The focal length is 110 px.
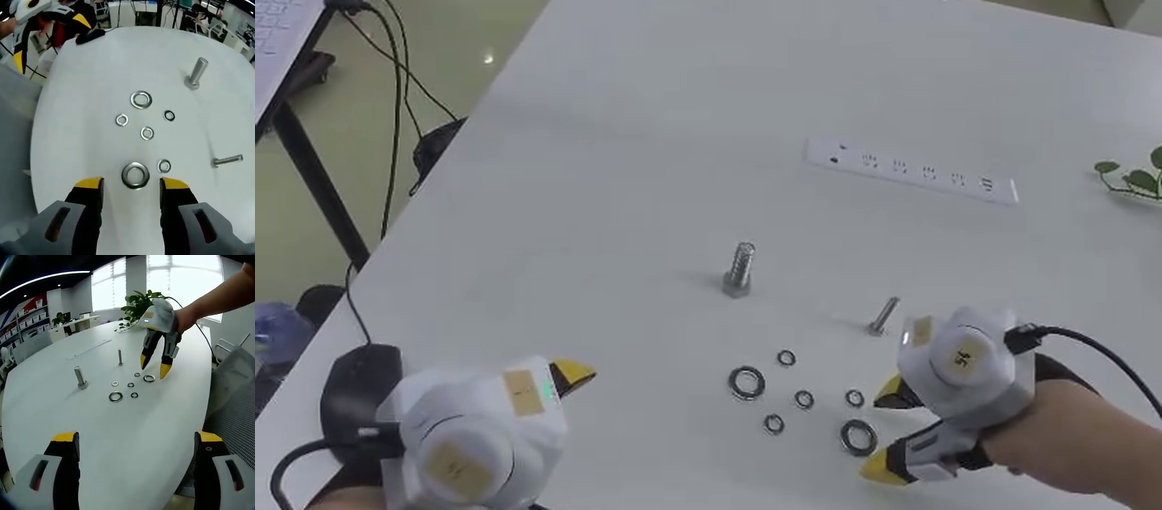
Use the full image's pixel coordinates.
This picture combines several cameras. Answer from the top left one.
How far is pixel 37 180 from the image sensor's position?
0.129 meters

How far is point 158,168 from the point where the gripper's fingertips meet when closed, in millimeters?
42

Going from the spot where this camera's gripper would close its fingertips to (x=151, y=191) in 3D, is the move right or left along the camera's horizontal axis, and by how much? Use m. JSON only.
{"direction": "right", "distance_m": 0.028}

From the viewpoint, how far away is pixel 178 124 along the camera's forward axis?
0.519 feet

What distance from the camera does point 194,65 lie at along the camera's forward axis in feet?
0.711

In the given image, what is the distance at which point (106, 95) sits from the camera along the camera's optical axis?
0.182 m

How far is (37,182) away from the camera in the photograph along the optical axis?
128 mm

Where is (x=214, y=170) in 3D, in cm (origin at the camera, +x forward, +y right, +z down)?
(12.7, 13.5, 6.5)

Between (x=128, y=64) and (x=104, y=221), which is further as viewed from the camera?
(x=128, y=64)

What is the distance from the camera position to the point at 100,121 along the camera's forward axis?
0.164 m

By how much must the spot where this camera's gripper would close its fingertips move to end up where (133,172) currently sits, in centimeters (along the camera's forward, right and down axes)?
(1.1, 0.5, -0.7)

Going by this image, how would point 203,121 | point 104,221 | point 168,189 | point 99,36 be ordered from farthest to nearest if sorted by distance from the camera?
point 99,36 > point 203,121 > point 104,221 > point 168,189

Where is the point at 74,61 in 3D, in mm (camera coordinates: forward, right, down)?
(234, -137, -173)

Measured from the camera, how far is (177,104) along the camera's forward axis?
0.563ft

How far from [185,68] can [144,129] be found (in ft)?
0.611

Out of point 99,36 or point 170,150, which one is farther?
point 99,36

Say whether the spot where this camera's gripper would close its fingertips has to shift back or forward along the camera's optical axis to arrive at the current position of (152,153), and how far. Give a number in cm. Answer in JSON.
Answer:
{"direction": "forward", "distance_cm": 2.0}

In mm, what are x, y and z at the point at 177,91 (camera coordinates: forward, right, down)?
(183, 91, -66)

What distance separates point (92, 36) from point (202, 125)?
15.82 inches

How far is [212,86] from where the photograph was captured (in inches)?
7.48

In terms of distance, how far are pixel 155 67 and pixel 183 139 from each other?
0.157 m

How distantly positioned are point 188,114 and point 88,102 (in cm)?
16.6

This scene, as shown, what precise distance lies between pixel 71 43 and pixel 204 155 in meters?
0.505

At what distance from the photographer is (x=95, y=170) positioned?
0.137m

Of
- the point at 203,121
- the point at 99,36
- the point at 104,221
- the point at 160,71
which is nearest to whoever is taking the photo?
the point at 104,221

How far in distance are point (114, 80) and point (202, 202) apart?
0.252 m
